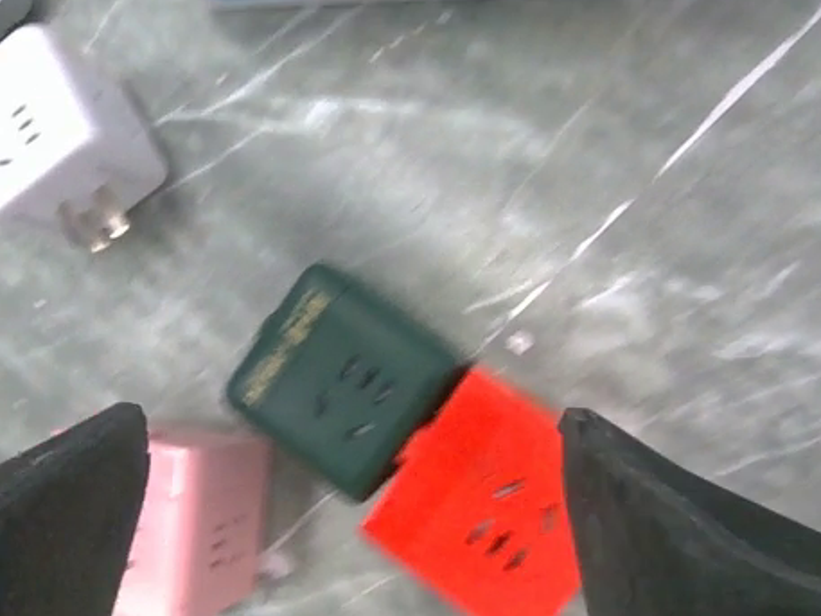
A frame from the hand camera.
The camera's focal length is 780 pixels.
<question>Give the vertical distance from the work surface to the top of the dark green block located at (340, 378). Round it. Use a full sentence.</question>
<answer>The top of the dark green block located at (340, 378) is 0.06 meters above the work surface.</answer>
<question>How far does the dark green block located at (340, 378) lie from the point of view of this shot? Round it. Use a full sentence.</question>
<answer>Looking through the camera, the dark green block located at (340, 378) is about 0.24 meters away.</answer>
